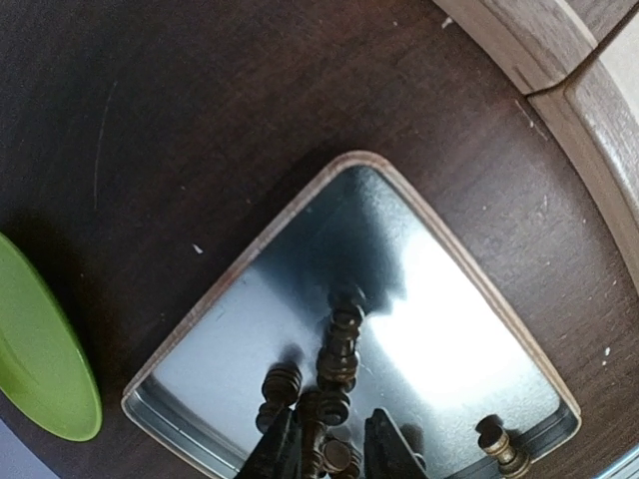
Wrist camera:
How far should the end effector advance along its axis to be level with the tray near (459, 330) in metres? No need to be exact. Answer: 0.03
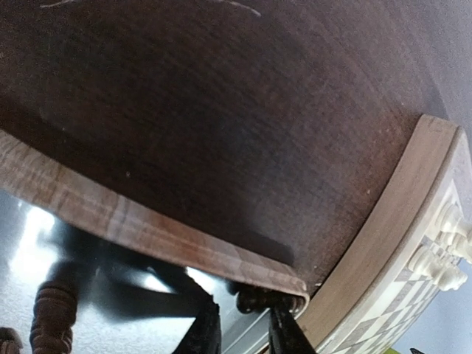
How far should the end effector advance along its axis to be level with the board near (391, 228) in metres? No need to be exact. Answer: 0.02
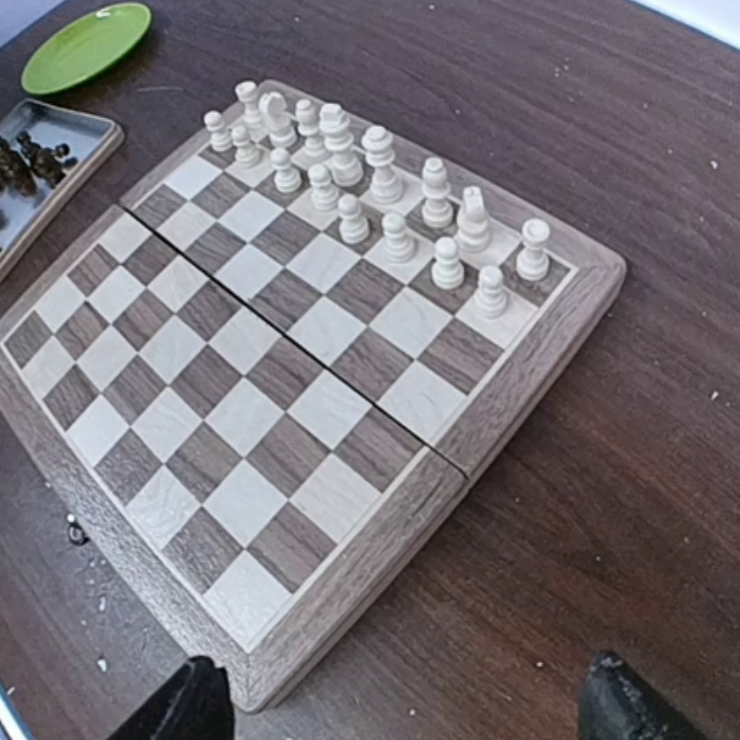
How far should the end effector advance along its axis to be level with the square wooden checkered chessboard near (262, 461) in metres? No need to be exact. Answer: 0.17
